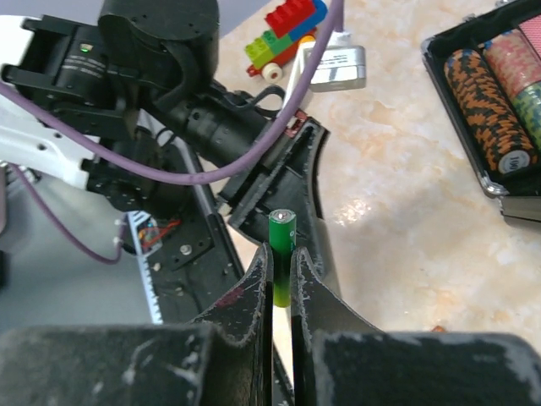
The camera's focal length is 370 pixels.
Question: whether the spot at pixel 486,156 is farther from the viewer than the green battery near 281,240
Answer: yes

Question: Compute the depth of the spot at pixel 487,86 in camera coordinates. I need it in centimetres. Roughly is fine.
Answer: about 36 cm

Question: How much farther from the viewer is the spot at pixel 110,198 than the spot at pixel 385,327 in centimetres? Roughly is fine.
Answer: about 8 cm

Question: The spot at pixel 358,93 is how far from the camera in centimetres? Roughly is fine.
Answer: about 47 cm

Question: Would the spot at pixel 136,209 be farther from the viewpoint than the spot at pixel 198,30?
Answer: yes

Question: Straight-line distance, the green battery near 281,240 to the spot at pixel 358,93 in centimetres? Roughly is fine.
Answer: about 39 cm

